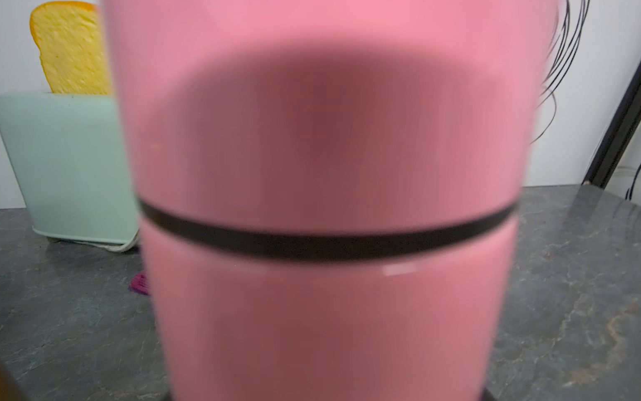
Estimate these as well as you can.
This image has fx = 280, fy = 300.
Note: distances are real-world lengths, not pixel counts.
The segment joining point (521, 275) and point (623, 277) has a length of 0.13 metres.
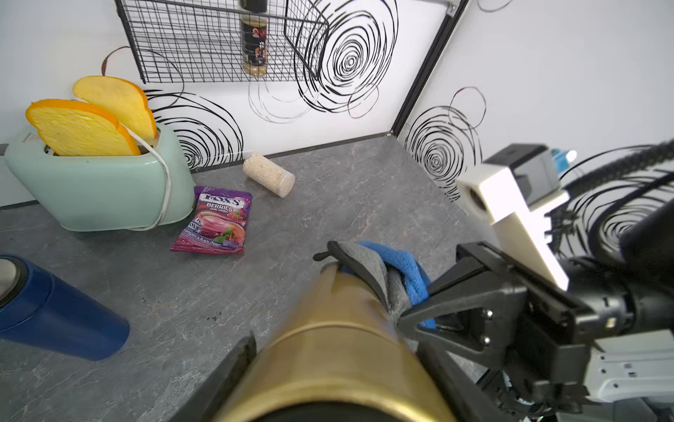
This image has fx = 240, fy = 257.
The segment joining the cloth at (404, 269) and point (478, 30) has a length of 0.79 metres.
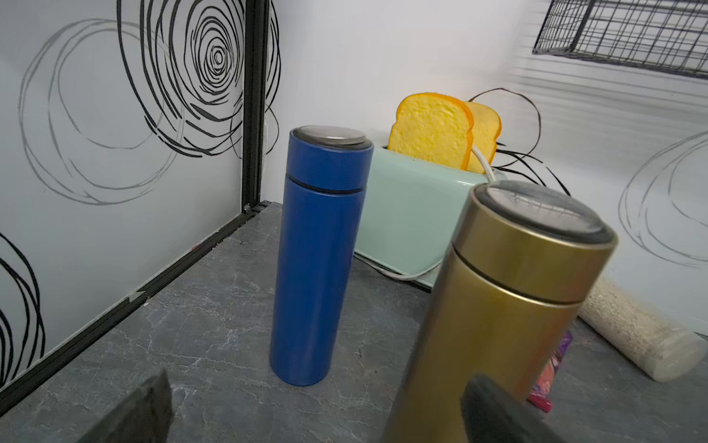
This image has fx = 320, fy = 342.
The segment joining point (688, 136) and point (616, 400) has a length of 0.35 metres.
